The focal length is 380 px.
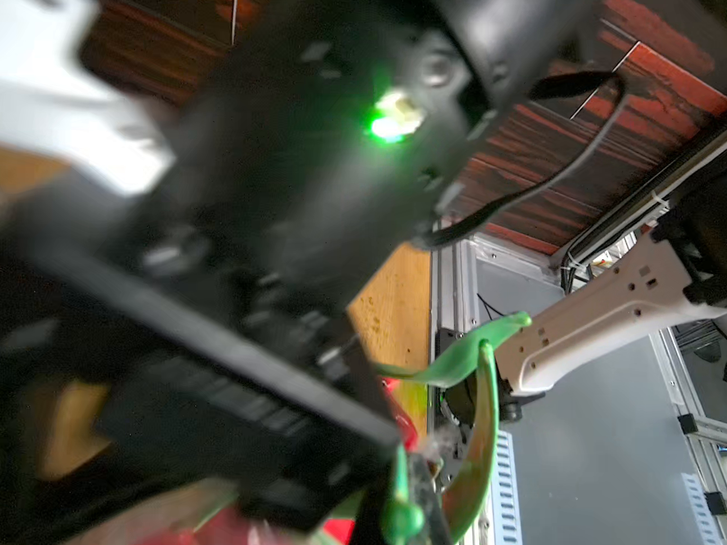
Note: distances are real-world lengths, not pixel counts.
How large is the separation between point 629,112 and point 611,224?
0.206 m

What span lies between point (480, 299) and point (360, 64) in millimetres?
614

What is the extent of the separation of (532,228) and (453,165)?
0.700 m

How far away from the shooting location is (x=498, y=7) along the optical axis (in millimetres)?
67

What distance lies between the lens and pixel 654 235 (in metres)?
0.278

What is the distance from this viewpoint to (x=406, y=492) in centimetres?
7.6

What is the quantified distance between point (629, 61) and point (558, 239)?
13.05 inches

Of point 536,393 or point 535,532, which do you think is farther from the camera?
point 535,532

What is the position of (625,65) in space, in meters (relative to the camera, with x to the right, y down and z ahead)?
(0.342, -0.254, 0.460)

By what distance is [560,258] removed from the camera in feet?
2.438

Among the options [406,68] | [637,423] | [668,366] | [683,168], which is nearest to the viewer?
[406,68]

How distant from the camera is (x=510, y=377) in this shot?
1.282ft

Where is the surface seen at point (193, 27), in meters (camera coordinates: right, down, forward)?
(-0.212, -0.290, 0.479)

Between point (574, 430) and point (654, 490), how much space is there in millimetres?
156

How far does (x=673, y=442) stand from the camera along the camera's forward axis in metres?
0.639

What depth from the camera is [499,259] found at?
71.1 centimetres

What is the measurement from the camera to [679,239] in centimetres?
26.4

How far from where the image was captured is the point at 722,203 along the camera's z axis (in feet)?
0.778

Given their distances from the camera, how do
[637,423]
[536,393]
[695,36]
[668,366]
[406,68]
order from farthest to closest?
[668,366]
[637,423]
[695,36]
[536,393]
[406,68]

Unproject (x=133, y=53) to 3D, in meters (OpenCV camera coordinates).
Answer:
(-0.305, -0.275, 0.516)

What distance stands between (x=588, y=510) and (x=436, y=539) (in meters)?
0.604

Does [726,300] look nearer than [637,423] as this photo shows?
Yes

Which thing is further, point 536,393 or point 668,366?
point 668,366
